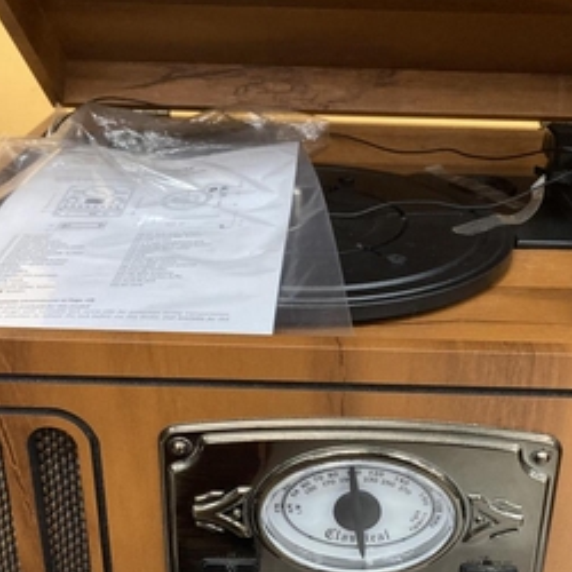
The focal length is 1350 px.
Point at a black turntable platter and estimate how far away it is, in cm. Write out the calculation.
Location: (410, 241)
Edges: (330, 218), (506, 266)
Apparent size = sqrt((506 - 330)**2 + (266 - 218)**2) = 182 px
Physical size ~ 8.8 cm
Depth = focal length * physical size / apparent size = 1350 * 8.8 / 182 = 65.3 cm
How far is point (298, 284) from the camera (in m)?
0.59
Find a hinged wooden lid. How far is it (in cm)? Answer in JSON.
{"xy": [371, 44], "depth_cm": 76.9}
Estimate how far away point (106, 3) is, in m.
0.74
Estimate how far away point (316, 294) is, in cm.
58.9
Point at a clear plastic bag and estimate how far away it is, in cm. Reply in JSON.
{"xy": [143, 229], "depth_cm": 63.6}
